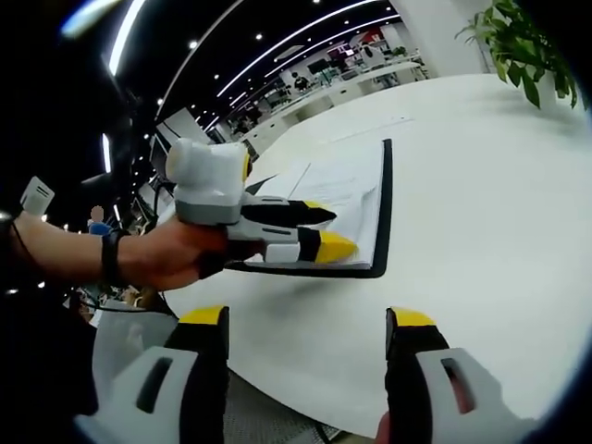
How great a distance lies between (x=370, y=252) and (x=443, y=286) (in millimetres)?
86

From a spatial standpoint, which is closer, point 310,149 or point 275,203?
point 275,203

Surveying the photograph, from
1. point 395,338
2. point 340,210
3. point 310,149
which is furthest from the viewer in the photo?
point 310,149

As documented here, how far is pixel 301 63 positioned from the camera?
13.918 feet

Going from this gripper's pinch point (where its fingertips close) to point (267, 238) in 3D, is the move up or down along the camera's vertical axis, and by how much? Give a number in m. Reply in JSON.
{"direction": "up", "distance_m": 0.051}

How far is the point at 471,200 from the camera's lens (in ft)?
0.548

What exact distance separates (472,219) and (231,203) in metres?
0.243

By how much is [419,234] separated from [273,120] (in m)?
2.968

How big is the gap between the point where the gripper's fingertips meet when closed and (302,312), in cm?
8.3

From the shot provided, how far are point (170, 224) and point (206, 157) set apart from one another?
3.08 inches

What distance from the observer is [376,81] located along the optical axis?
3304mm

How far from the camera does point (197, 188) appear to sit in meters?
0.144

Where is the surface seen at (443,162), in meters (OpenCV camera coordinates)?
(0.215, -0.099, 0.233)

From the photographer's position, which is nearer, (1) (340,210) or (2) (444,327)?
(2) (444,327)

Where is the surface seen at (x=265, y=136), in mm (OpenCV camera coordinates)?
(-576, -1344, 2666)

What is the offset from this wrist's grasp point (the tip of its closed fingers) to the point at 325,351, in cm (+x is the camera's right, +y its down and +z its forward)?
(1.6, 5.5, 2.9)

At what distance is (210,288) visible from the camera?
13.32 inches

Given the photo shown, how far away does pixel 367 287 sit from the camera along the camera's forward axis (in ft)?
0.596

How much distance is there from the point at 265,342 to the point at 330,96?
252.6cm

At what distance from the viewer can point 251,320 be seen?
229 mm

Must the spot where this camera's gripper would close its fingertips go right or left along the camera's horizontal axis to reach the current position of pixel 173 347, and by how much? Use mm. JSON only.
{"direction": "left", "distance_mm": 50}

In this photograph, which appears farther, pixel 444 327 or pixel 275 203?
pixel 275 203

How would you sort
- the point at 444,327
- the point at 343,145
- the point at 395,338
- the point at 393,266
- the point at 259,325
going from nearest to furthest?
1. the point at 395,338
2. the point at 444,327
3. the point at 393,266
4. the point at 259,325
5. the point at 343,145

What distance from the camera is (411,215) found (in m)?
0.209

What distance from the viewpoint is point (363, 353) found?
13.6 cm

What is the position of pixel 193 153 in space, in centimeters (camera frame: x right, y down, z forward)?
(-8.7, -5.8, 12.9)

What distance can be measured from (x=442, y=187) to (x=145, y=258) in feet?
1.154
